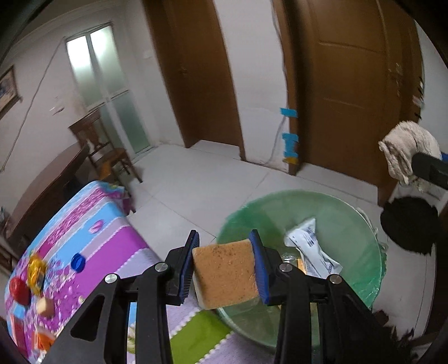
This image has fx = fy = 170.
Find out if the point at (x=237, y=160) is farther than 2000mm from the camera no
Need depth of the green trash bin near (x=364, y=241) from the camera. roughly 185mm
Judge whether the point at (x=148, y=218) lies more than 1600mm away from the camera. no
Which one's nearer, the point at (x=264, y=81) or the tan sponge near (x=225, y=273)? the tan sponge near (x=225, y=273)
Work out which of the point at (x=146, y=77) and the point at (x=287, y=70) is closer to the camera. the point at (x=287, y=70)
Which is nearer to us in this shot, the point at (x=157, y=62) or the point at (x=306, y=252)? the point at (x=306, y=252)
Roughly how far is the tan sponge near (x=225, y=273) from the green trash bin near (x=364, y=241) in the actual scene? roughly 234mm
